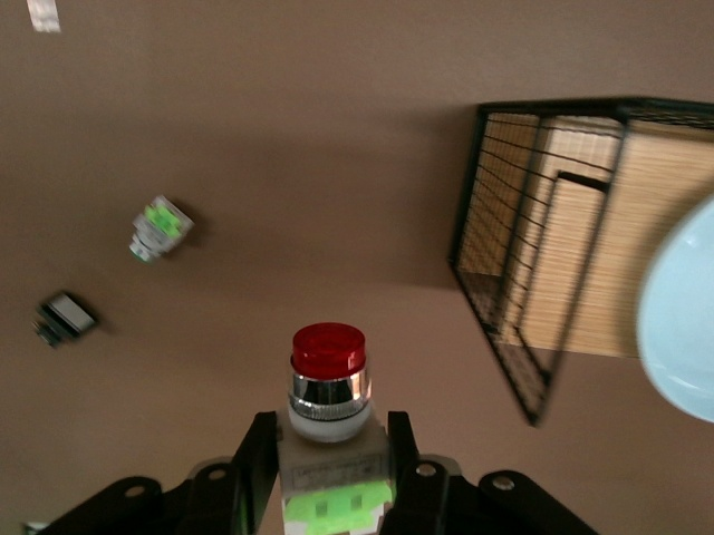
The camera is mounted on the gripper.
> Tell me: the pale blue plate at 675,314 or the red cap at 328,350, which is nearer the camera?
the red cap
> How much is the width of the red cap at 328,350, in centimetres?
about 2.2 centimetres
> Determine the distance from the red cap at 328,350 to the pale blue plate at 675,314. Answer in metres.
about 0.260 metres
